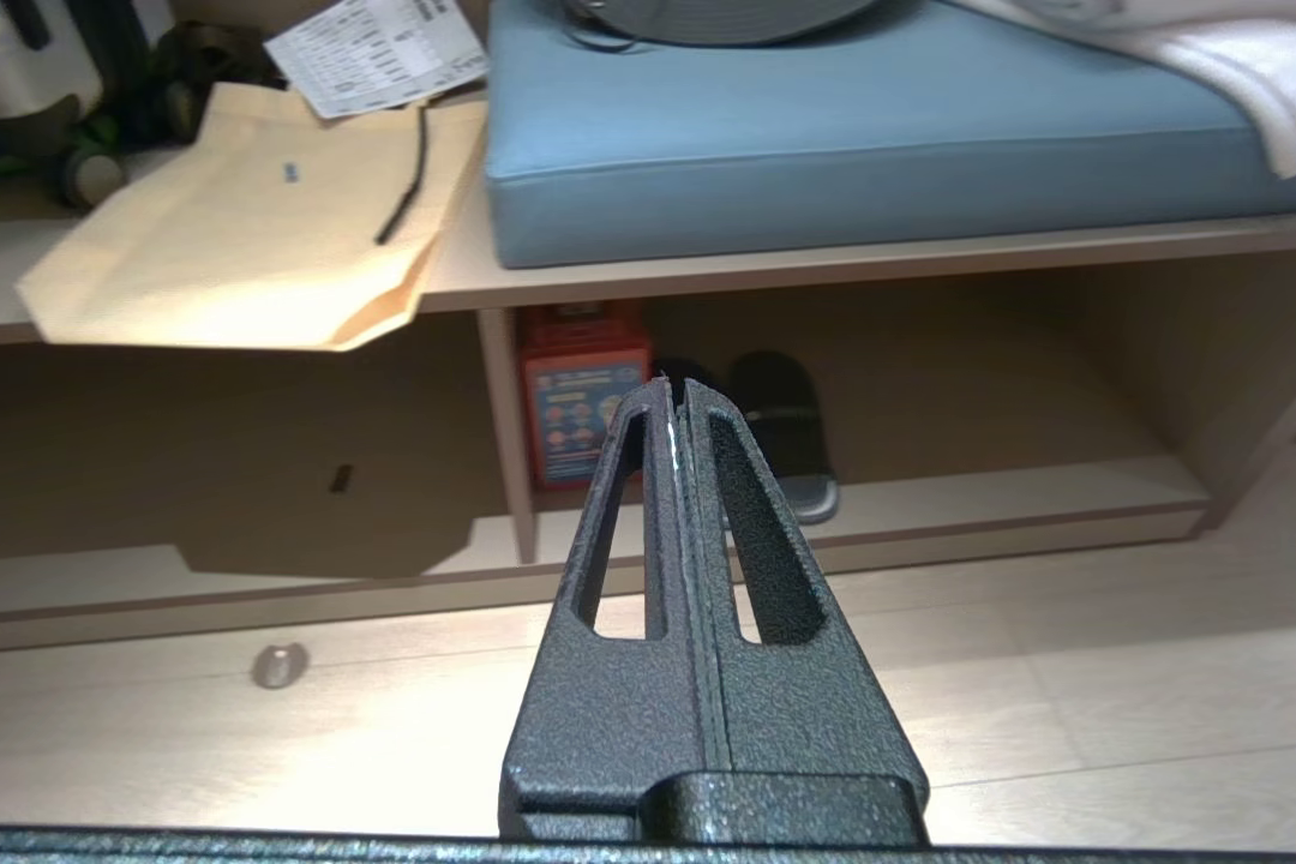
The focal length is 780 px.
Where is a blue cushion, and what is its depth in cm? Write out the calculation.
Position in the image: (931, 124)
Opposite edges: (490, 133), (1255, 133)
Size in pixels = 1255 − 490 = 765 px
True size ≈ 60.2 cm
Distance from the camera = focal length × true size ÷ size in pixels = 780 × 60.2 ÷ 765 = 61.4 cm
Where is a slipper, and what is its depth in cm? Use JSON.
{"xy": [772, 394], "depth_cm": 98.8}
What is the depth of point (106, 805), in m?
0.742
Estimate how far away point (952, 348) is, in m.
1.093
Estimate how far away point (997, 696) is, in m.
0.810
